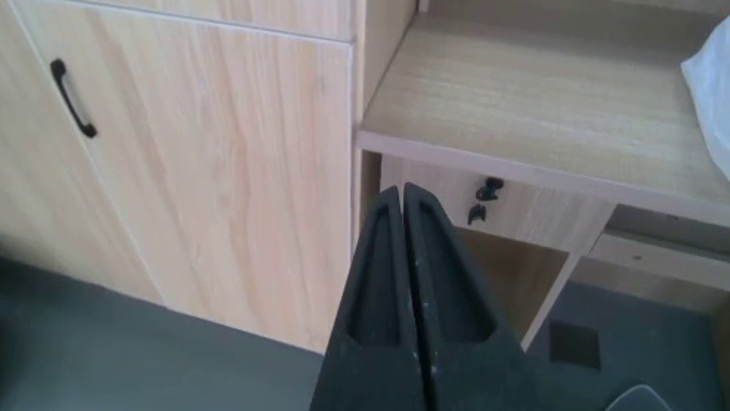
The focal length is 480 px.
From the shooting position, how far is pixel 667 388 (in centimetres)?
104.6

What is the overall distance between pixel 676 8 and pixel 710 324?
0.762 metres

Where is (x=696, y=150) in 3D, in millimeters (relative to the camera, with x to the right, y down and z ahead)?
(396, -66, 586)

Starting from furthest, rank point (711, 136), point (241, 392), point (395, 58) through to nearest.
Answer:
point (241, 392)
point (395, 58)
point (711, 136)

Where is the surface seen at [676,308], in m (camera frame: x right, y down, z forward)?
(0.751, 0.249, 1.170)

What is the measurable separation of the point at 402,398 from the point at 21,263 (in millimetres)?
1389

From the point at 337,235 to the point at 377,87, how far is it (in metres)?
0.226

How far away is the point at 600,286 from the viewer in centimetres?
119.9

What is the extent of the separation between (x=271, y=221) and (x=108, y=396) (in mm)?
581

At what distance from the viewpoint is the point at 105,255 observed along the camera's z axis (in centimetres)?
94.2

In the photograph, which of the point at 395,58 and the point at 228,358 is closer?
the point at 395,58

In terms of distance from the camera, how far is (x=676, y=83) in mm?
671

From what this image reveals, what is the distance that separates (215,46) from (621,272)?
1036mm

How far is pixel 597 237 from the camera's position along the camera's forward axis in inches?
24.52

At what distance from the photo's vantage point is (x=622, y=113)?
62.7cm

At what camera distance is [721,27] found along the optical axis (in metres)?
0.621

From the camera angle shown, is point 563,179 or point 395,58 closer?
point 563,179

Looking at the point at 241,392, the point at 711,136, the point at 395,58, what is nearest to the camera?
the point at 711,136

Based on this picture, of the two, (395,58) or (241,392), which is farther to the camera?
(241,392)

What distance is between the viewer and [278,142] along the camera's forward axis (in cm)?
62.4

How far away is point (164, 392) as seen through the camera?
975 millimetres

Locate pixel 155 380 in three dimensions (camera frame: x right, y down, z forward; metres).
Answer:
(-0.439, 0.369, 0.990)

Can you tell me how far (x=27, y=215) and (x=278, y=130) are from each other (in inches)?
24.84
